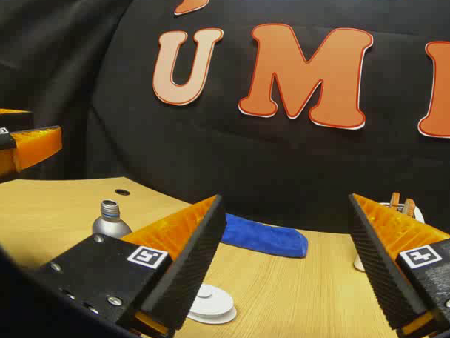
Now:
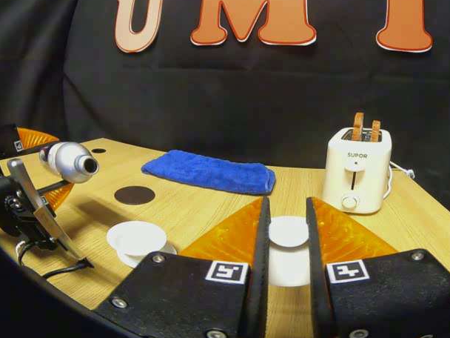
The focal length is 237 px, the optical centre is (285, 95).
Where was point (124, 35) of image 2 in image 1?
[164, 84]
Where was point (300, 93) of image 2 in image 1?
[342, 171]
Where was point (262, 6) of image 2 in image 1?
[316, 85]
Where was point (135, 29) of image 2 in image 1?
[177, 80]
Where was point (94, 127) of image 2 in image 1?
[117, 163]
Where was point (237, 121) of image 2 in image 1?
[276, 189]
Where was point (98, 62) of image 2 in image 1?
[131, 102]
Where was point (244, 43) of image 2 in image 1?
[294, 120]
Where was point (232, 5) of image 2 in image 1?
[286, 80]
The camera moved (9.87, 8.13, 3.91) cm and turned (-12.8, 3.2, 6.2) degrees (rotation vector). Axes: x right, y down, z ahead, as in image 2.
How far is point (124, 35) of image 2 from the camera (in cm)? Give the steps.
Same point in image 1: (164, 84)
Lens distortion: too large to triangulate
Depth: about 73.2 cm
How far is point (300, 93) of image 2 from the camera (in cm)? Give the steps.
Same point in image 1: (342, 171)
Lens distortion: too large to triangulate
Depth: about 60.7 cm
